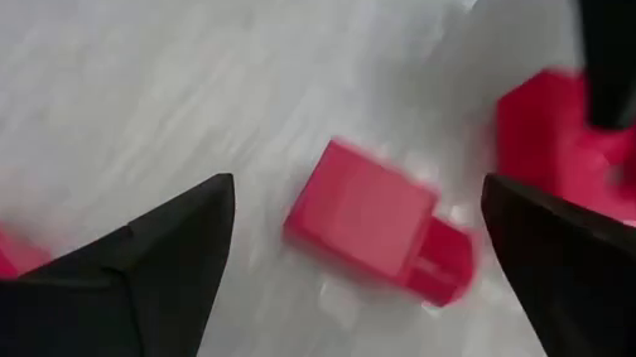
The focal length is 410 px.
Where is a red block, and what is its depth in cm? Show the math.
Position in the image: (361, 216)
Endpoints: (307, 184), (473, 269)
Size in pixels = √((473 - 307)² + (269 - 184)²) = 186 px
Actual size ≈ 6.0 cm
Distance = focal length × actual size / size in pixels = 410 × 6.0 / 186 = 13.2 cm
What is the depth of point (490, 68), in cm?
19.0
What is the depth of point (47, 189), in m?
0.148
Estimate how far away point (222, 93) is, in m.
0.170
